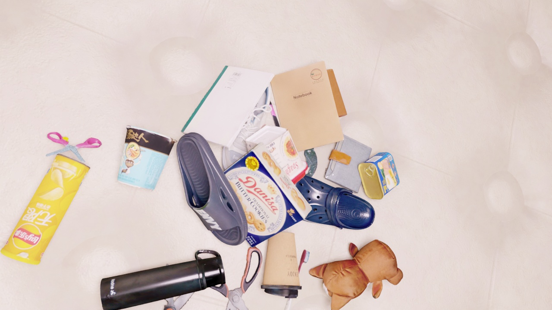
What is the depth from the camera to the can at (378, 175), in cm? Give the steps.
Opposite edges: (369, 158), (382, 198)
Physical span across the view ≈ 10.8 cm
Span in pixels = √((382 − 369)² + (198 − 158)²) = 42 px
Focal length ≈ 400 px
Depth = focal length × physical span / span in pixels = 400 × 10.8 / 42 = 102.9 cm
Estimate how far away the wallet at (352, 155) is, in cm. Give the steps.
Opposite edges: (355, 140), (340, 185)
Physical span across the view ≈ 12.5 cm
Span in pixels = √((355 − 340)² + (185 − 140)²) = 47 px
Depth = focal length × physical span / span in pixels = 400 × 12.5 / 47 = 106.4 cm
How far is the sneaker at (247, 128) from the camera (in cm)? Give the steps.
Opposite edges: (270, 101), (222, 166)
Physical span across the view ≈ 19.0 cm
Span in pixels = √((270 − 222)² + (166 − 101)²) = 81 px
Depth = focal length × physical span / span in pixels = 400 × 19.0 / 81 = 93.8 cm
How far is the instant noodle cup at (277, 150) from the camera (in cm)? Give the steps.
Opposite edges: (252, 134), (306, 173)
Physical span across the view ≈ 15.2 cm
Span in pixels = √((306 − 252)² + (173 − 134)²) = 67 px
Depth = focal length × physical span / span in pixels = 400 × 15.2 / 67 = 90.7 cm
